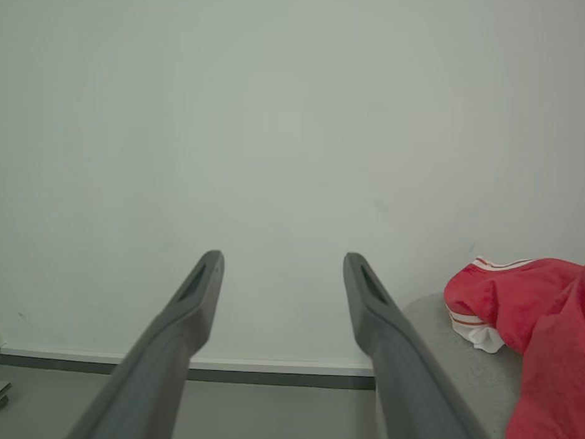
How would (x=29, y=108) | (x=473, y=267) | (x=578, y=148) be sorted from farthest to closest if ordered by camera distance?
(x=29, y=108) → (x=578, y=148) → (x=473, y=267)

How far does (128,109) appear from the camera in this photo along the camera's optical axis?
0.554 meters

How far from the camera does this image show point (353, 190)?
21.62 inches

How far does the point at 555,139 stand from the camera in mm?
484

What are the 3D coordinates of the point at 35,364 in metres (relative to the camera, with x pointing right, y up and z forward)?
(-0.710, -0.396, 0.778)

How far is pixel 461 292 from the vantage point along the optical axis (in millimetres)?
353

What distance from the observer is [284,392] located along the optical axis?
2.256 feet

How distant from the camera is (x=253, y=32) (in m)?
0.493

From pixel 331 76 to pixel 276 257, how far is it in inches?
13.16

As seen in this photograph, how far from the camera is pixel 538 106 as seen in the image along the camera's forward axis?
0.475 m

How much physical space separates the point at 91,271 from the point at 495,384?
0.764 m

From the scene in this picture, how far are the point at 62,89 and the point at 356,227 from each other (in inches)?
23.51

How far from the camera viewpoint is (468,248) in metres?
0.556

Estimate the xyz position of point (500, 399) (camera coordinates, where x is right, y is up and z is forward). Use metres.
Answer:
(0.192, -0.166, 0.267)

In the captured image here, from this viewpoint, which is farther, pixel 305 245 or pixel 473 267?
pixel 305 245

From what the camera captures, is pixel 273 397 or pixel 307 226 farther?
pixel 273 397

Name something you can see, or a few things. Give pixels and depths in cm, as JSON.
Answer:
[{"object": "seat", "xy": [477, 374], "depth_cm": 30.0}, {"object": "clothing", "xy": [583, 343], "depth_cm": 21.1}]

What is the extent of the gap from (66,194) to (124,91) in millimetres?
256
